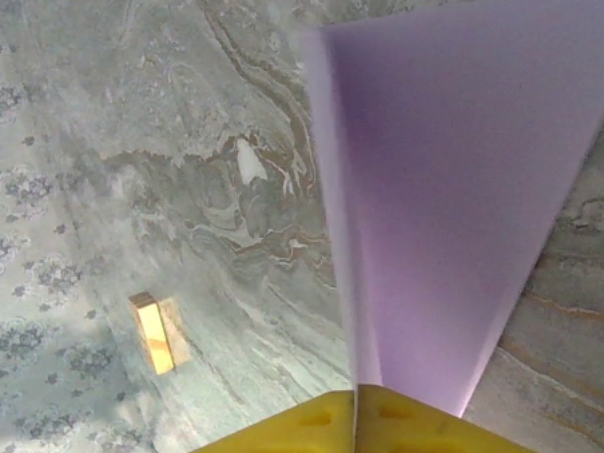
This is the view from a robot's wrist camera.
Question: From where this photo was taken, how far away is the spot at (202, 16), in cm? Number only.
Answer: 19.6

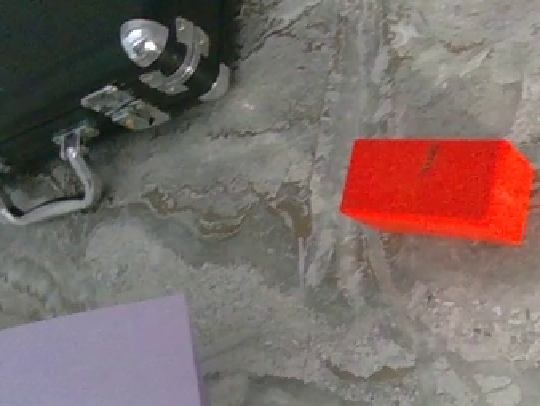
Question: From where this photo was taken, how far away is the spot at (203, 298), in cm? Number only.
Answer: 30.7

